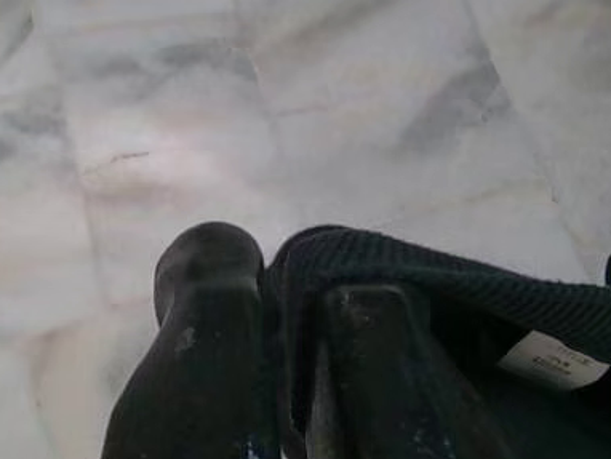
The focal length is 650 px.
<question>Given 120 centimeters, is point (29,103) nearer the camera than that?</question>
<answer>yes</answer>
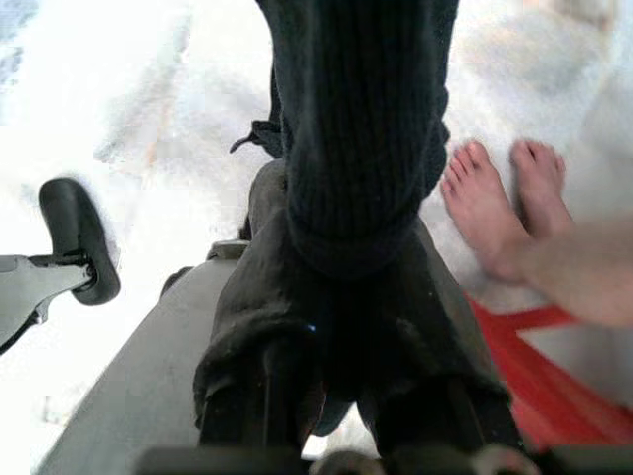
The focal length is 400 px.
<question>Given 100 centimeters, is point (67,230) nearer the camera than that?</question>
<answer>yes</answer>
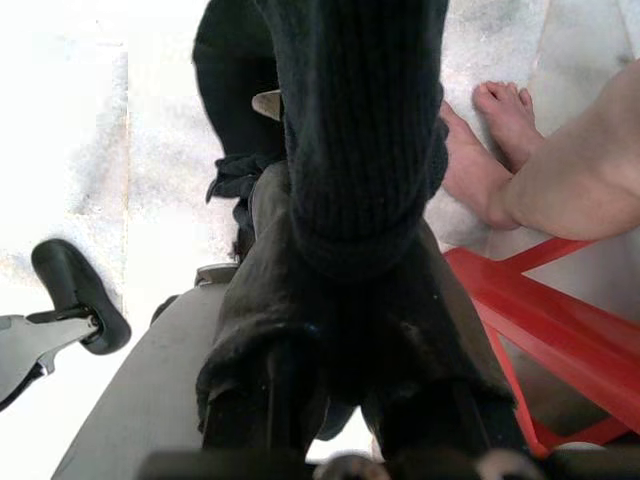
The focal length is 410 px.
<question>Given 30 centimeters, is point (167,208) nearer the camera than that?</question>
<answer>no</answer>
